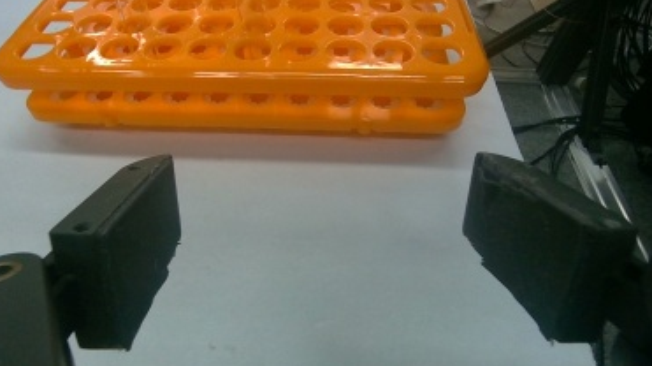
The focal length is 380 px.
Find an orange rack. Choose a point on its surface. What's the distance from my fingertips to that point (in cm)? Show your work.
Where the fingertips would meet: pixel (325, 201), depth ≈ 11.2 cm
Orange rack: pixel (340, 51), depth ≈ 19.0 cm
Ahead = object depth − fingertip depth = 19.0 − 11.2 = 7.8 cm
Right of the fingertips ≈ 1.4 cm
Down from the fingertips ≈ -7.0 cm
Total distance = √(ahead² + right² + down²) = √(7.8² + 1.4² + (-7.0)²) = 10.6 cm
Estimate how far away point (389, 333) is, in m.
0.149
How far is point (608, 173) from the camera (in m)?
1.042
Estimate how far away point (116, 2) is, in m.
0.219
